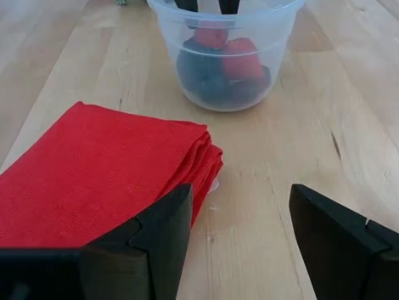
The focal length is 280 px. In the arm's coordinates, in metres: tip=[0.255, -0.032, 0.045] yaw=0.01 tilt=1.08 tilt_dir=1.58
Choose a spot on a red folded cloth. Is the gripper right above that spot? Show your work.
Red folded cloth: at (89, 176)
Spot straight below the gripper: (237, 254)
Error right in the picture ≈ -0.080 m
Error up in the picture ≈ 0.029 m
Picture right, in the arm's axes = (cos(yaw), sin(yaw)) = (cos(0.01), sin(0.01)) = (1.000, 0.010)
Picture up, in the arm's axes = (-sin(yaw), cos(yaw)) = (-0.010, 1.000)
Move = error right × picture right + error up × picture up = -0.080 × (1.000, 0.010) + 0.029 × (-0.010, 1.000) = (-0.080, 0.028) m
Target = tip + move = (0.255, -0.032) + (-0.080, 0.028) = (0.175, -0.004) m
Distance to move = √((-0.080)² + 0.028²) = 0.085 m
Lined up (within 0.02 m)? 0.085 ≥ 0.02, so no
